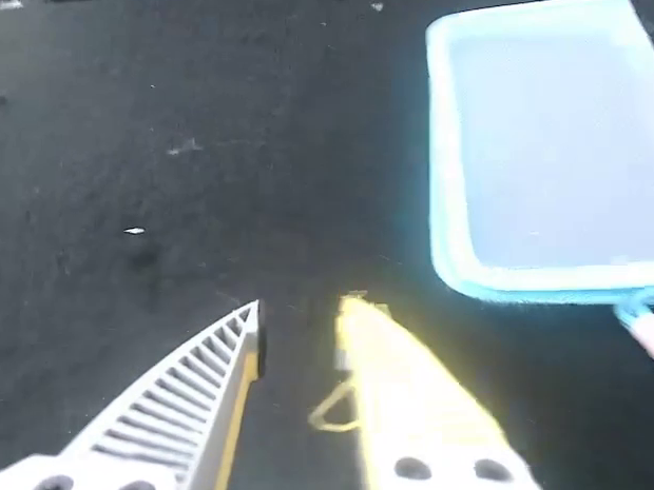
Q: Pixel (313, 152) — depth in m?
A: 0.313m.
Q: Work out which of pixel (342, 243) and pixel (231, 71) is closer to the camera.
A: Pixel (342, 243).
Q: please estimate depth for pixel (601, 80)
Answer in m.
A: 0.309m.
Q: I'd like the distance from the camera to pixel (78, 76). Answer in m.
A: 0.410m.
Q: what depth is pixel (172, 252) at
Answer in m.
A: 0.280m.
Q: Under 0.1m from the camera, pixel (330, 214)?
A: No.
Q: Measure how far pixel (330, 214) and pixel (231, 71) are from each other. Answer in m.
A: 0.175m.
